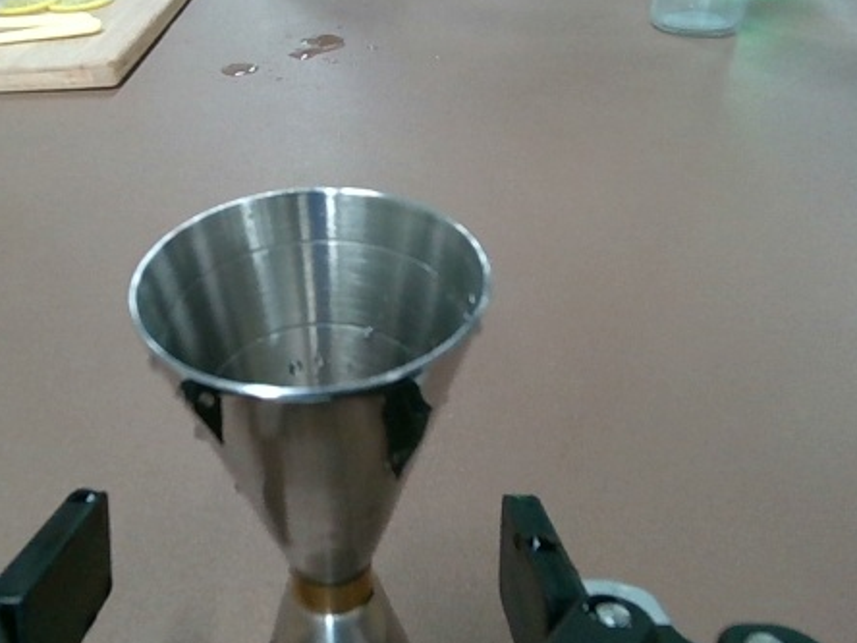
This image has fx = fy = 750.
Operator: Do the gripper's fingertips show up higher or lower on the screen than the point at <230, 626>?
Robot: higher
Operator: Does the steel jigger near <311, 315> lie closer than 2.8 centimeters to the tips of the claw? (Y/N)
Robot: N
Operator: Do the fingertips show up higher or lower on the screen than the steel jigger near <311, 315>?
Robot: lower
